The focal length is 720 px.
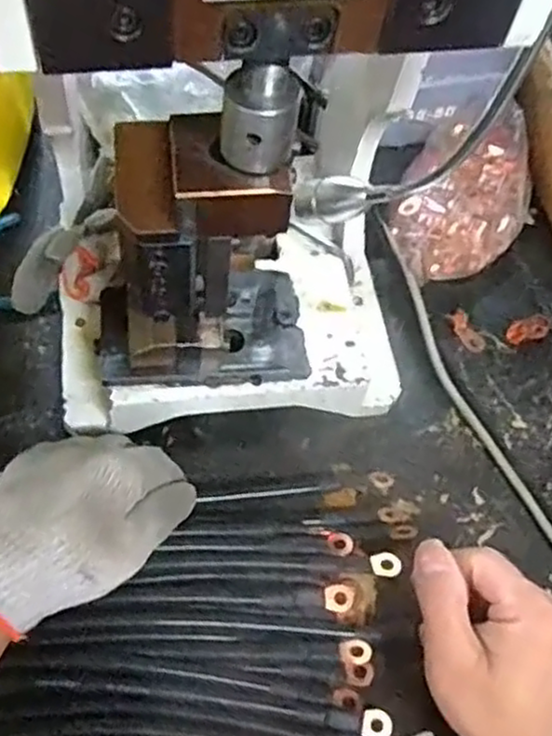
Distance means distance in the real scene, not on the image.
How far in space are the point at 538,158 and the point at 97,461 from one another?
44.2cm

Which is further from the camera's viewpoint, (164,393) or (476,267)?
(476,267)

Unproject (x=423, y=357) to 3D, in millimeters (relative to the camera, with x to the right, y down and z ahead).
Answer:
(108, -7, 557)

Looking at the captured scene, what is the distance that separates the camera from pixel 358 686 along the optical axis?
42.1 centimetres

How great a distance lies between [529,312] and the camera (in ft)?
1.931

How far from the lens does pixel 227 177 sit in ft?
1.121

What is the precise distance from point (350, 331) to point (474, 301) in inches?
5.42

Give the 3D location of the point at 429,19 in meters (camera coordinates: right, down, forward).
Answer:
(0.056, -0.130, 0.284)

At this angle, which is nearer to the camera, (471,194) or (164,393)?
(164,393)

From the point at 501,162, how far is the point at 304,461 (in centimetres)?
31.7

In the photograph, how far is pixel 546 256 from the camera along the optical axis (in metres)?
0.624

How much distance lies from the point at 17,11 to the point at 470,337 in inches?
16.21

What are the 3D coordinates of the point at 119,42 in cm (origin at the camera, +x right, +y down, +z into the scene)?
(-5.8, -11.9, 26.5)

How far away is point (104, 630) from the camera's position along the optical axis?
40.9 cm

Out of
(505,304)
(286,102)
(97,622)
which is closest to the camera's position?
(286,102)

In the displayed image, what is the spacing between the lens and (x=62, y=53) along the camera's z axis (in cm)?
26.8

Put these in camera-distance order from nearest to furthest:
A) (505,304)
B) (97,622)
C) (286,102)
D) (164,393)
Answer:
(286,102) < (97,622) < (164,393) < (505,304)

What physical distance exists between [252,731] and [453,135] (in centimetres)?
50.5

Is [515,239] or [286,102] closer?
[286,102]

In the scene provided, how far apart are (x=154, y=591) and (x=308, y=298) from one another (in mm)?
223

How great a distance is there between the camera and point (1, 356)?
52.3 cm

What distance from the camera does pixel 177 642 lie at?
417 millimetres

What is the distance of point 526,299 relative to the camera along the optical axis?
0.594 m
